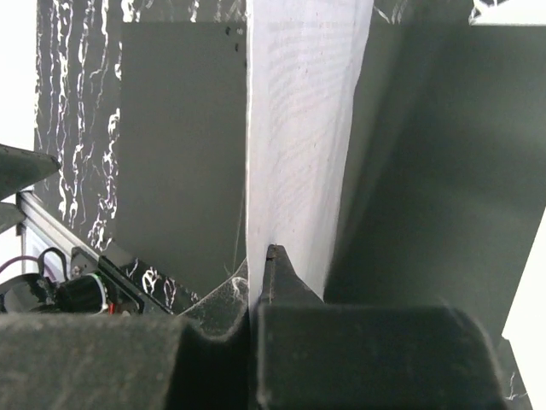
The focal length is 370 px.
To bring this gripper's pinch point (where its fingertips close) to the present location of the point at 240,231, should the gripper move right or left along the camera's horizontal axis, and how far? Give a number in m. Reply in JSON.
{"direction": "left", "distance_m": 0.032}

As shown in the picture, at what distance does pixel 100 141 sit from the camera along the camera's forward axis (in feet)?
1.798

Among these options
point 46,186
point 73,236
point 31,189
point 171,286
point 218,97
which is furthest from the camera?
point 31,189

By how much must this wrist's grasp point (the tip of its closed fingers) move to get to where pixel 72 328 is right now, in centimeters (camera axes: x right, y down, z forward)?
(-1.5, -0.8, -11.6)

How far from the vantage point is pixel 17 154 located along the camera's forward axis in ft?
1.059

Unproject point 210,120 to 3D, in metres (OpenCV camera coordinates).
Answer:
(-0.067, -0.091, 0.403)

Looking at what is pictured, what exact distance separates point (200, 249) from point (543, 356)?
340 mm

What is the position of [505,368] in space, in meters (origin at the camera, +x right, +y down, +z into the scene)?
(0.167, 0.117, 0.256)

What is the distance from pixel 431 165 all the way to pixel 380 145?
0.140 feet

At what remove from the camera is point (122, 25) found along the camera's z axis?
0.480 metres

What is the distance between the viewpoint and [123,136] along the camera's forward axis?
509 millimetres

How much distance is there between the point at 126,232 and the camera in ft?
1.754

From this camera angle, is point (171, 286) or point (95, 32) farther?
point (95, 32)

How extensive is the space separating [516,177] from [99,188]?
53.5 centimetres

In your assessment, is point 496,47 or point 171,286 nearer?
point 496,47

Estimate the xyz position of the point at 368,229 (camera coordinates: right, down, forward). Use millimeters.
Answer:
(80, 20, 306)

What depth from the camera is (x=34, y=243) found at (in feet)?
2.466

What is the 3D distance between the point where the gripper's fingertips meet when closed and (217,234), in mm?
277

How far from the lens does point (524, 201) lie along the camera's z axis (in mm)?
237

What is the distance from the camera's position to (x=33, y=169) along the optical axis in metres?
0.329

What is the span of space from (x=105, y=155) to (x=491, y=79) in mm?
494

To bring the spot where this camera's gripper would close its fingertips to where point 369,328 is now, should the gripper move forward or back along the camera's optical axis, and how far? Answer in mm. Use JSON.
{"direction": "back", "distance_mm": 117}

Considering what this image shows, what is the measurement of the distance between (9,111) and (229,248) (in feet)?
1.806

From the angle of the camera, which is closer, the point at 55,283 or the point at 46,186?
the point at 55,283

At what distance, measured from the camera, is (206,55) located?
395mm

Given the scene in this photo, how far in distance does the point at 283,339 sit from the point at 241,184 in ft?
1.178

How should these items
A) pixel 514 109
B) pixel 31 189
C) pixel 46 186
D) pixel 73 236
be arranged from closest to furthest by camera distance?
pixel 514 109, pixel 73 236, pixel 46 186, pixel 31 189
